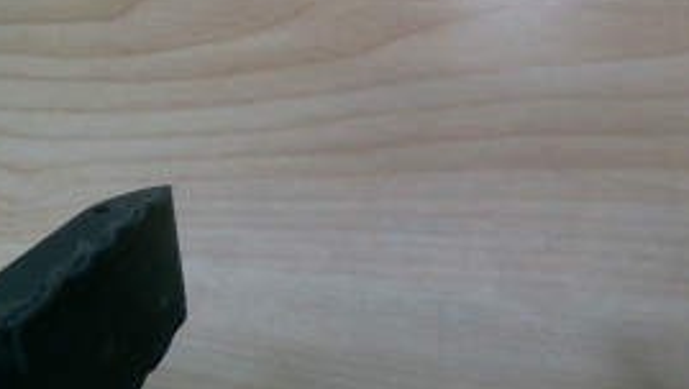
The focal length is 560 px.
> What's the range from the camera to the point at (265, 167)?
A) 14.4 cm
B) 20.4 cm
A
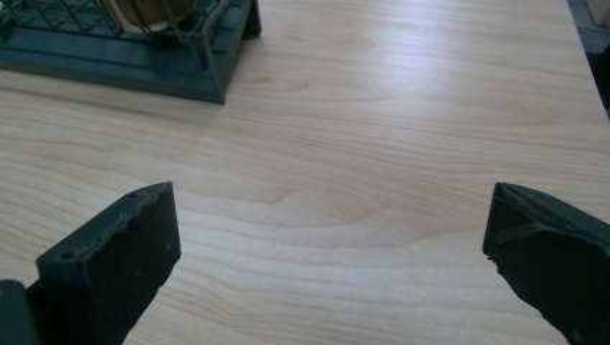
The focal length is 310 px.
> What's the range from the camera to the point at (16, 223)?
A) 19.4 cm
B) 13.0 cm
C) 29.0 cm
A
